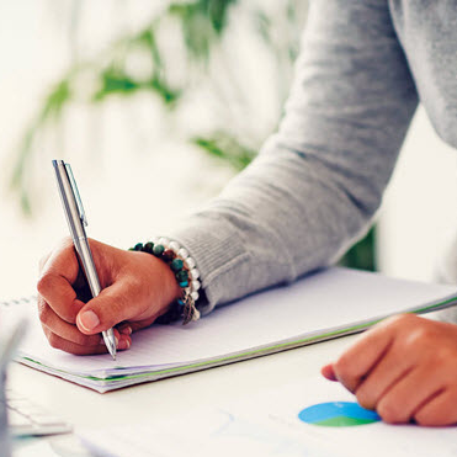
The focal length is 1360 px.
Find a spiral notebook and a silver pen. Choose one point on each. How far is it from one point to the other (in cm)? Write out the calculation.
Spiral notebook: at (234, 327), depth ≈ 88.4 cm
Silver pen: at (80, 237), depth ≈ 82.5 cm
Difference across the image ≈ 11.1 cm
Depth difference = 88.4 - 82.5 = 5.9 cm
Straight-line distance = sqrt(difference across the image^2 + depth difference^2) = sqrt(11.1^2 + 5.9^2) = 12.6 cm
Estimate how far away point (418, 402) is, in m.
0.704
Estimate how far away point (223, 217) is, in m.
0.962
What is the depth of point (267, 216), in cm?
98.2
